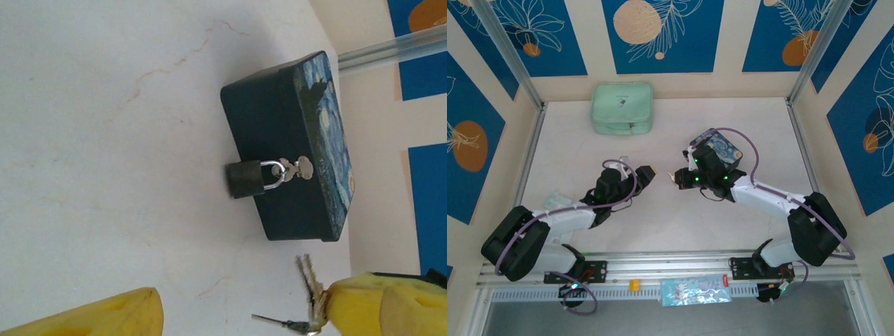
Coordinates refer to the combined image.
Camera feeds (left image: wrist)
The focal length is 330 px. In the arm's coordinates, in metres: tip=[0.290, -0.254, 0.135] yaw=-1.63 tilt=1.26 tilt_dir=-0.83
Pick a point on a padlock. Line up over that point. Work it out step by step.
Padlock: pixel (249, 179)
Spot straight below the gripper: (17, 298)
Error right in the picture ≈ 0.158 m
Error up in the picture ≈ 0.093 m
Picture right, in the arm's axes = (cos(yaw), sin(yaw)) = (cos(-1.63), sin(-1.63)) = (-0.059, -0.998)
Picture up, in the arm's axes = (-sin(yaw), cos(yaw)) = (0.998, -0.059)
Move = error right * picture right + error up * picture up = 0.158 * (-0.059, -0.998) + 0.093 * (0.998, -0.059) = (0.083, -0.163) m
Goal = tip + move = (0.290, -0.254) + (0.083, -0.163) = (0.373, -0.417) m
Distance to move = sqrt(0.083^2 + (-0.163)^2) = 0.183 m
Lined up to begin with (within 0.02 m)? 0.183 >= 0.02, so no
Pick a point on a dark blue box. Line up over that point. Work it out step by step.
Dark blue box: pixel (290, 138)
Spot straight below the gripper: (17, 298)
Error right in the picture ≈ 0.164 m
Error up in the picture ≈ 0.127 m
Picture right, in the arm's axes = (cos(yaw), sin(yaw)) = (cos(-1.63), sin(-1.63)) = (-0.059, -0.998)
Picture up, in the arm's axes = (-sin(yaw), cos(yaw)) = (0.998, -0.059)
Move = error right * picture right + error up * picture up = 0.164 * (-0.059, -0.998) + 0.127 * (0.998, -0.059) = (0.117, -0.171) m
Goal = tip + move = (0.290, -0.254) + (0.117, -0.171) = (0.407, -0.425) m
Distance to move = sqrt(0.117^2 + (-0.171)^2) = 0.207 m
Lined up to begin with (within 0.02 m)? 0.207 >= 0.02, so no
